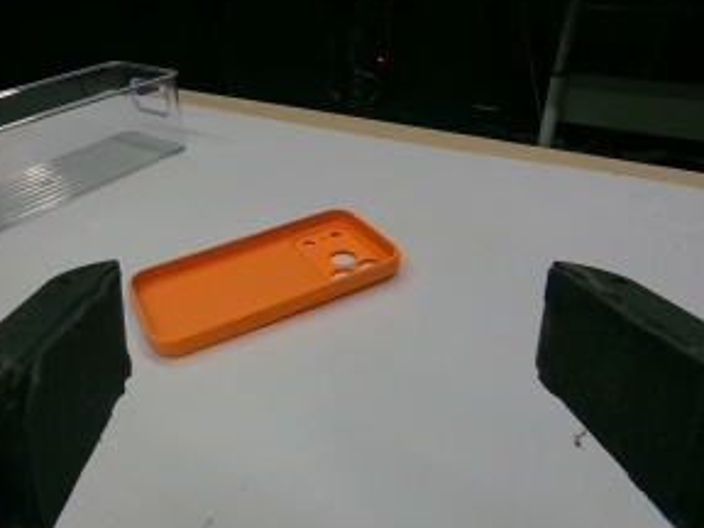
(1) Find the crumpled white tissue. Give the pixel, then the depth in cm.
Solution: No crumpled white tissue visible
(2) How far does the camera sit from pixel (245, 416) in cm? Leave out the unit.
Solution: 23.1
(3) Let me know the depth of pixel (348, 306). Answer in cm. Leave out the unit.
Solution: 29.7
(4) Can the camera see the orange phone case right now? (Y/N)
Solution: Y
